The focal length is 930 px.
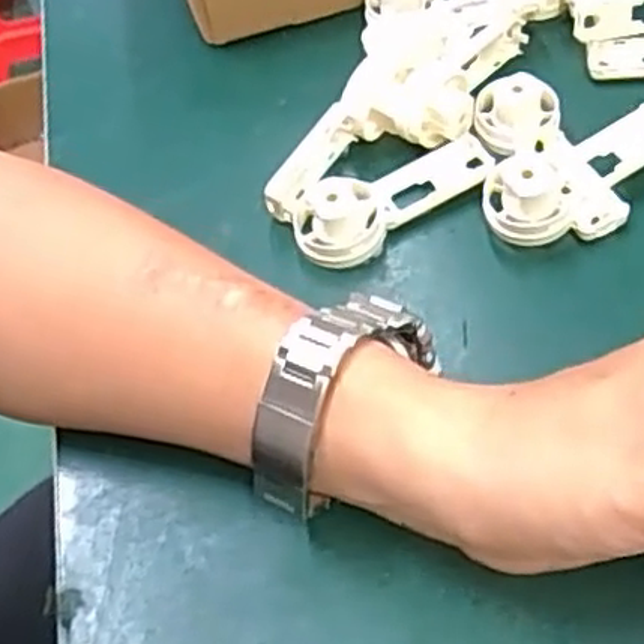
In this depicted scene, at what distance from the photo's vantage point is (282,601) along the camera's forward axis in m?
0.331

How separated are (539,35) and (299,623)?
30.7 cm

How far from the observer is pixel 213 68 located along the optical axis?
496 mm

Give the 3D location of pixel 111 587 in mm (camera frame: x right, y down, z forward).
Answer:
(-72, 90, 343)

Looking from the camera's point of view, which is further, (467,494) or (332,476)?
(332,476)

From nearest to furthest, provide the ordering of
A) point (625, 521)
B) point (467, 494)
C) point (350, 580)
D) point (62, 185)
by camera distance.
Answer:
1. point (625, 521)
2. point (467, 494)
3. point (350, 580)
4. point (62, 185)

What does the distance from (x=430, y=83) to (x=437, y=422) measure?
20.0 centimetres

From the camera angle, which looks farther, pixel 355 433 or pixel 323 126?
pixel 323 126

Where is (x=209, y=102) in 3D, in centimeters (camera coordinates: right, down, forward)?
(-6.0, -11.8, 49.4)

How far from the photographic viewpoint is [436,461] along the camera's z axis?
27.3cm

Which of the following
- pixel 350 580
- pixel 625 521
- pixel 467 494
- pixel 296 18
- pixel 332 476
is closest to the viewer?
pixel 625 521

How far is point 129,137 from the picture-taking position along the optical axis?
544 mm

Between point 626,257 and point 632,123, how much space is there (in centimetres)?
6.2

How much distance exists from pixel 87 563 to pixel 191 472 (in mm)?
46

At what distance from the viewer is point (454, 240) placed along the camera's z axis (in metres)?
0.409

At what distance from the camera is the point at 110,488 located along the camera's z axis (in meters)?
0.360

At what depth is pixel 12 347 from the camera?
34.3cm

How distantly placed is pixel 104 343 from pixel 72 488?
0.063 meters

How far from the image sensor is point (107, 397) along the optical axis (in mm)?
339

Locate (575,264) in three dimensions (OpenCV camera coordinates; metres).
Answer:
(0.110, -0.025, 0.397)

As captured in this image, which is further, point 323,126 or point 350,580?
point 323,126

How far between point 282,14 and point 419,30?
0.262 ft

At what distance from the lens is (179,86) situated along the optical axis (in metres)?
0.511
